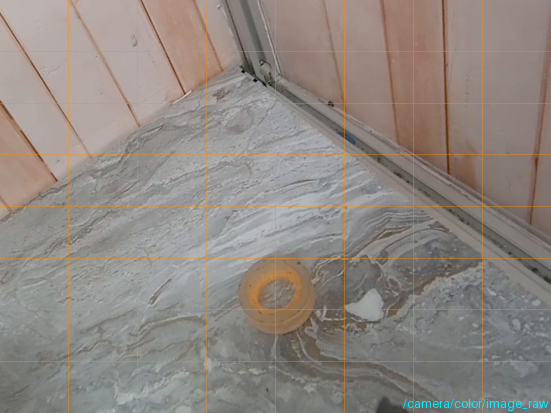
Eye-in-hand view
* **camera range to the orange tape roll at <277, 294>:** 31 centimeters
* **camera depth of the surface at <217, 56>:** 53 centimeters
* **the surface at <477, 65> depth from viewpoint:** 31 centimeters
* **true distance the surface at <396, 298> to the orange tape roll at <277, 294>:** 7 centimeters
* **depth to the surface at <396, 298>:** 29 centimeters
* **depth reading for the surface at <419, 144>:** 41 centimeters
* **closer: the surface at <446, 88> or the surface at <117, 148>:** the surface at <446, 88>
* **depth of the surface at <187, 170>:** 43 centimeters
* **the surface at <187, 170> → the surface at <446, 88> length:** 23 centimeters
